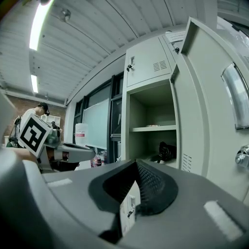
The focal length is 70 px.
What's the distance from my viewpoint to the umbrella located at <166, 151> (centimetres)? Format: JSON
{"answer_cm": 36.7}
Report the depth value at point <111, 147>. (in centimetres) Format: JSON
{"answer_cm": 148.2}
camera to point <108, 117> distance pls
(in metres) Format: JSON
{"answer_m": 1.512}
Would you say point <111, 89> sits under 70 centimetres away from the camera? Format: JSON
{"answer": false}
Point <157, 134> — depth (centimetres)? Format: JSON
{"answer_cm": 63.7}
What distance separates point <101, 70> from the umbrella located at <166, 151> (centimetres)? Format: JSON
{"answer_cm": 210.3}
